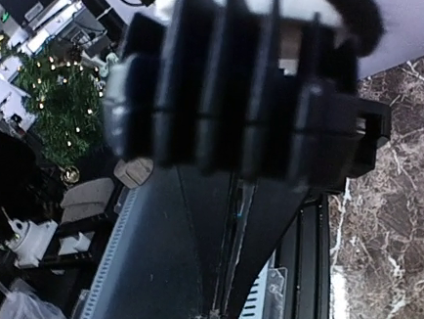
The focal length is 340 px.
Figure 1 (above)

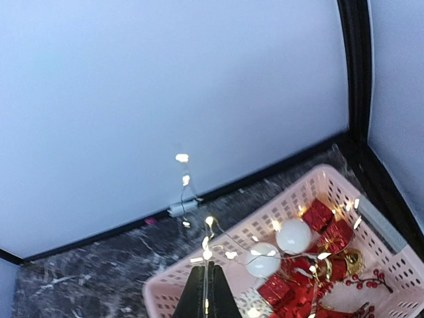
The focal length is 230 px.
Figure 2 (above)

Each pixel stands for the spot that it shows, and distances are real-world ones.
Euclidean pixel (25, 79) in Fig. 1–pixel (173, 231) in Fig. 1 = 45 cm
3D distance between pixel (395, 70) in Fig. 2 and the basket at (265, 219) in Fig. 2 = 26 cm
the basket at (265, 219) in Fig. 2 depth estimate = 27 cm
